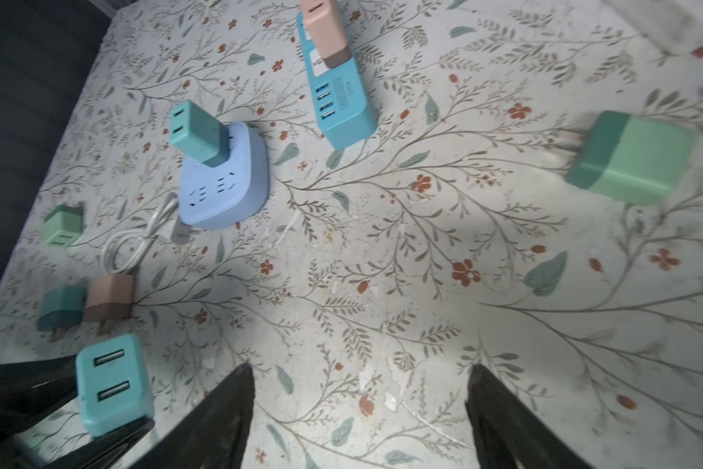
To line the gripper up with the teal plug at column 199, row 134, it should move 5.7 in left and 2.0 in up.
Along where the gripper points, the separation between its tips and the teal plug at column 199, row 134 is 7.5 in.
